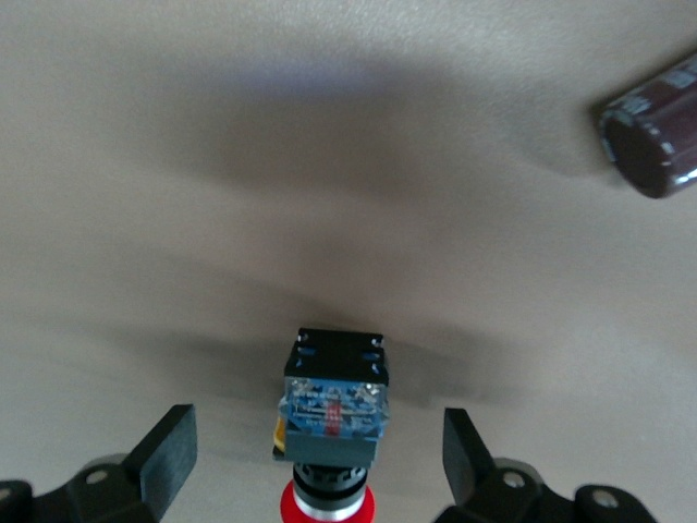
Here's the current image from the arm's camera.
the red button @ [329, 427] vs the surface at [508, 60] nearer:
the surface at [508, 60]
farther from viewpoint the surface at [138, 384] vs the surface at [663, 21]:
the surface at [138, 384]
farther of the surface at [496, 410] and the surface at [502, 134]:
the surface at [496, 410]
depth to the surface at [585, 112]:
12.3 cm
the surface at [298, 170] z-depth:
13.4 cm
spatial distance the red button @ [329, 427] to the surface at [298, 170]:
8.6 cm
